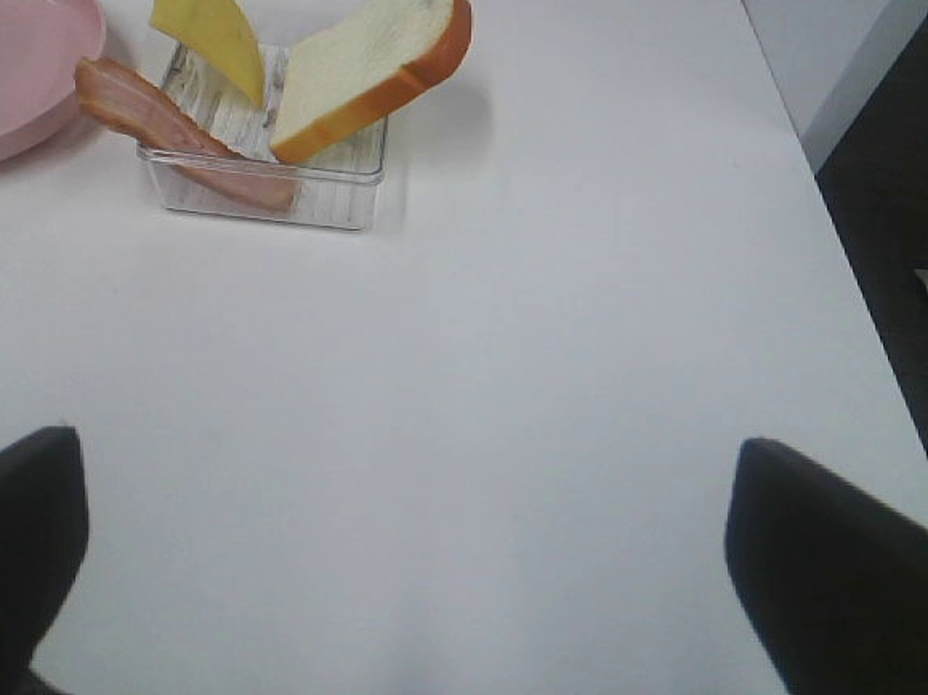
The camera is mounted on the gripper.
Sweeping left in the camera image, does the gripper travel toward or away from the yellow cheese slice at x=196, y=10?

toward

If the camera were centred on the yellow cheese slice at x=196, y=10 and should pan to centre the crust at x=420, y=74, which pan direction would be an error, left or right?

left

